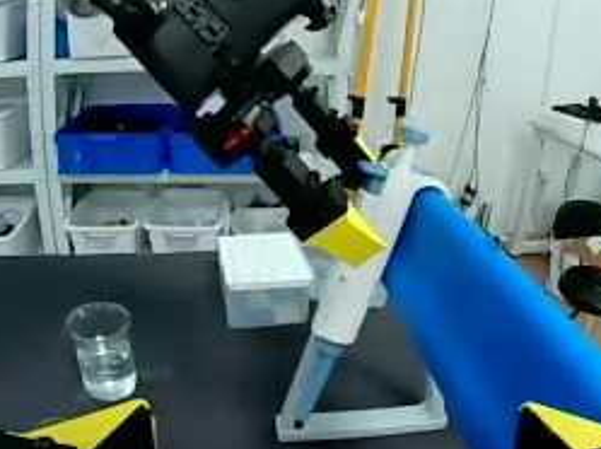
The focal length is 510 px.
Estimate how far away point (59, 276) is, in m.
0.67
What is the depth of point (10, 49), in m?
1.56
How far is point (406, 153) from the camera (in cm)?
29.6
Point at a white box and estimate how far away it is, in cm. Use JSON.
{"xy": [266, 276], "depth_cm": 59.8}
